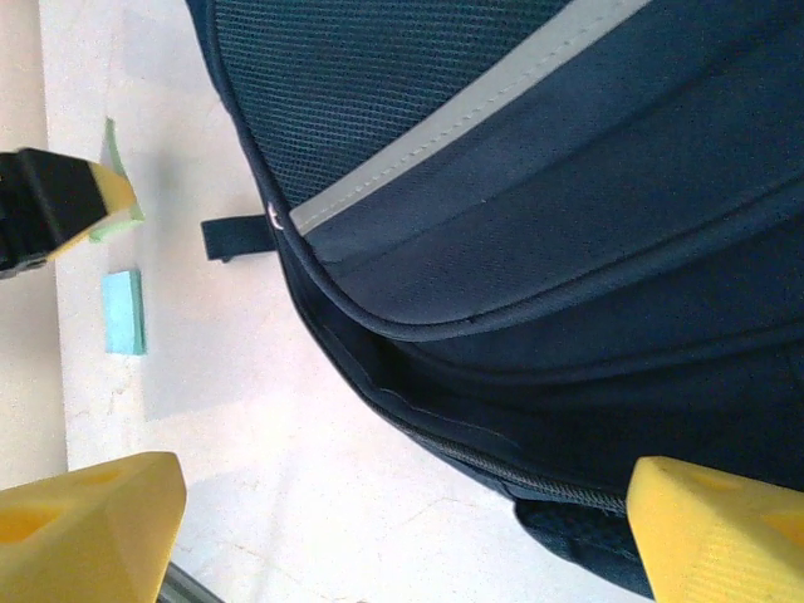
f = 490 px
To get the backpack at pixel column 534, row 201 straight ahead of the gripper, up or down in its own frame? Up
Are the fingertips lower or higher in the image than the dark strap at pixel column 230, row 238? Lower
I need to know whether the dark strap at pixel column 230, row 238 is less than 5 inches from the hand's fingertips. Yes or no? No
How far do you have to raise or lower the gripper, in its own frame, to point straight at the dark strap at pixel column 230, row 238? Down 1.2 inches
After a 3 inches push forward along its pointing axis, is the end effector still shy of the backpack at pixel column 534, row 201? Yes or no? No
